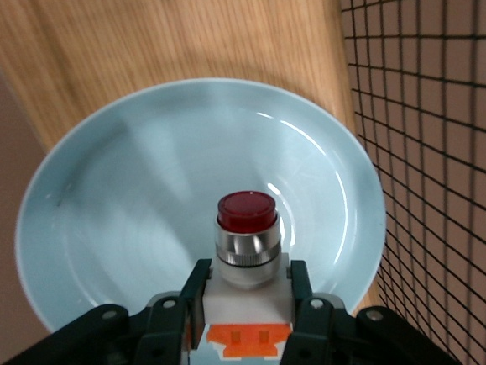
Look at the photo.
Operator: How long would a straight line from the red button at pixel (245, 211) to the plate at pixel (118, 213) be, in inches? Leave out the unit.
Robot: 3.2
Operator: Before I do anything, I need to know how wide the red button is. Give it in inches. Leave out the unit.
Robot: 0.9
